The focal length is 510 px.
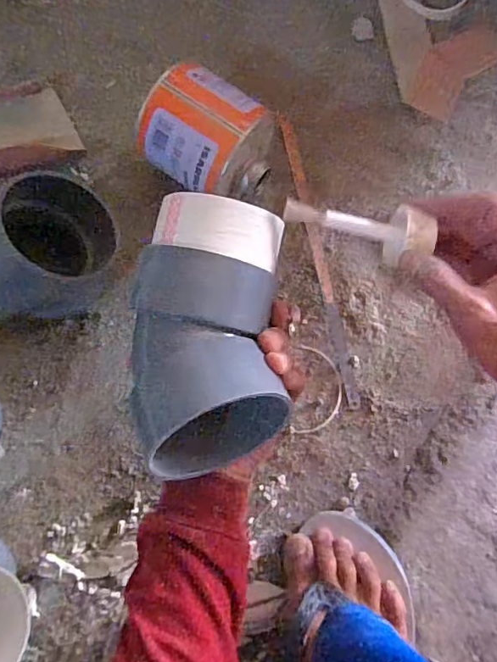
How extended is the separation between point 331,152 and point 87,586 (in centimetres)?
48.6

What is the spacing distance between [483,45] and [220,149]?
340mm

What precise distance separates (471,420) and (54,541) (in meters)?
0.411

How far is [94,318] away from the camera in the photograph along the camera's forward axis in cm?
51.2

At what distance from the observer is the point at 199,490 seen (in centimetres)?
36.5

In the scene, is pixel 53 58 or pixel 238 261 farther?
pixel 53 58

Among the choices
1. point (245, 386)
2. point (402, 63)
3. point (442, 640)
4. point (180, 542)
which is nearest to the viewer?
point (245, 386)

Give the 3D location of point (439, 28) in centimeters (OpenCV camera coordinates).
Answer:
(21.1, -33.3, 52.5)

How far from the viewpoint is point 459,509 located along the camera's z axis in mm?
475

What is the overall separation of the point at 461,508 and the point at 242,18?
533 millimetres

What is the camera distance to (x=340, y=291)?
51.3 centimetres

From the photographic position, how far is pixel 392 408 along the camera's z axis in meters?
0.512

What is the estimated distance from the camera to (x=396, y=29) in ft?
1.714

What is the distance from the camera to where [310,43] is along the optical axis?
51.7 centimetres

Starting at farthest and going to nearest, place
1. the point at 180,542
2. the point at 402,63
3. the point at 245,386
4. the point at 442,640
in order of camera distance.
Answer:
1. the point at 402,63
2. the point at 442,640
3. the point at 180,542
4. the point at 245,386

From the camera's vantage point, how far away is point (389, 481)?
499mm

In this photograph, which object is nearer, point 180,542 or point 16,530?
point 180,542

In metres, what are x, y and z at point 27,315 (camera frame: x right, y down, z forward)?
(-0.211, -0.017, 0.509)

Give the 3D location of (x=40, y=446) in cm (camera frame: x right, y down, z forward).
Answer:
(-19.8, 10.8, 51.6)

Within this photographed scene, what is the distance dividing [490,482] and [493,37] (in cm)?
46.4

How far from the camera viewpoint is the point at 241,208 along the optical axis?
333 millimetres

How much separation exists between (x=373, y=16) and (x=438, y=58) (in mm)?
83

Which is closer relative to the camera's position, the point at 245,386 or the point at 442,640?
the point at 245,386
